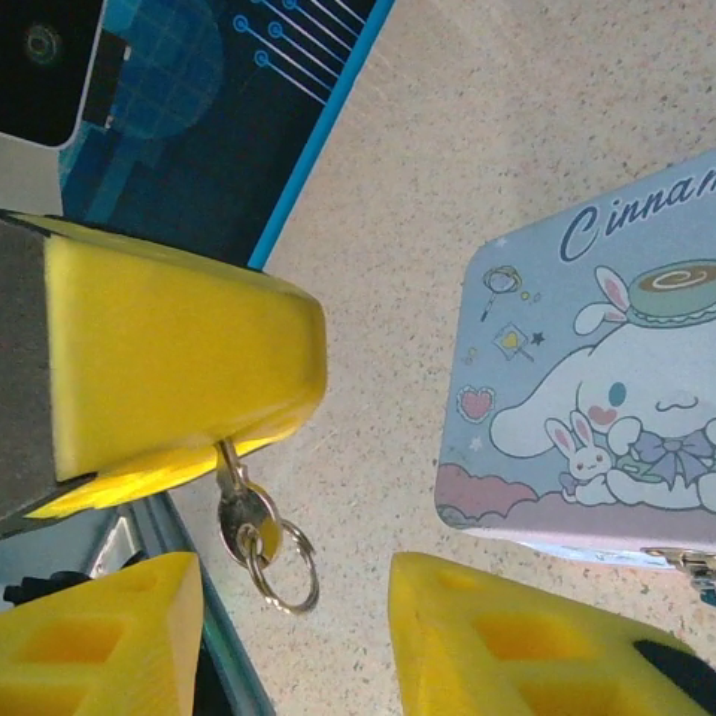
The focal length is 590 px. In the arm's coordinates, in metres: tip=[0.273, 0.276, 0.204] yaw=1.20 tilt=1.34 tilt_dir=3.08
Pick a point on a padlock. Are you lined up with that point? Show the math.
Padlock: at (713, 575)
Going straight down, the gripper lands at: (294, 580)
Error right in the picture: about 0.014 m
Error up in the picture: about 0.030 m
Picture right, in the arm's axes = (cos(yaw), sin(yaw)) = (cos(1.20), sin(1.20)) = (0.362, 0.932)
Picture up, in the arm's axes = (-sin(yaw), cos(yaw)) = (-0.932, 0.362)
Move = error right * picture right + error up * picture up = 0.014 * (0.362, 0.932) + 0.030 * (-0.932, 0.362) = (-0.023, 0.024) m
New position = tip + move = (0.273, 0.276) + (-0.023, 0.024) = (0.250, 0.300) m
Distance to move = sqrt((-0.023)^2 + 0.024^2) = 0.033 m
Lined up (within 0.02 m)? 0.033 >= 0.02, so no
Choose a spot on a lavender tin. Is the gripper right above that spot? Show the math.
Lavender tin: at (618, 373)
Going straight down, the gripper lands at: (294, 580)
Error right in the picture: about 0.023 m
Error up in the picture: about 0.086 m
Picture right, in the arm's axes = (cos(yaw), sin(yaw)) = (cos(1.20), sin(1.20)) = (0.362, 0.932)
Picture up, in the arm's axes = (-sin(yaw), cos(yaw)) = (-0.932, 0.362)
Move = error right * picture right + error up * picture up = 0.023 * (0.362, 0.932) + 0.086 * (-0.932, 0.362) = (-0.072, 0.053) m
New position = tip + move = (0.273, 0.276) + (-0.072, 0.053) = (0.201, 0.329) m
Distance to move = sqrt((-0.072)^2 + 0.053^2) = 0.089 m
Lined up (within 0.02 m)? 0.089 >= 0.02, so no
